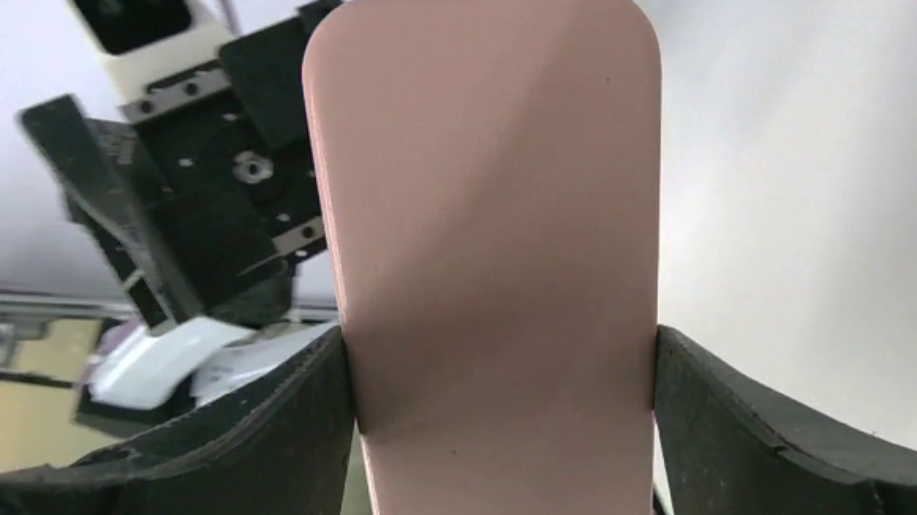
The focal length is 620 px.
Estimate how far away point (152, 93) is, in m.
0.270
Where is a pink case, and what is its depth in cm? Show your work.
Position in the image: (490, 293)
Opposite edges: (340, 312), (656, 312)
Size in pixels = 656 - 340 = 316 px
True size ≈ 6.6 cm
Depth = focal length × true size / size in pixels = 620 × 6.6 / 316 = 12.9 cm
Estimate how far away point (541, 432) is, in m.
0.136
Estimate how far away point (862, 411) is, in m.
0.272
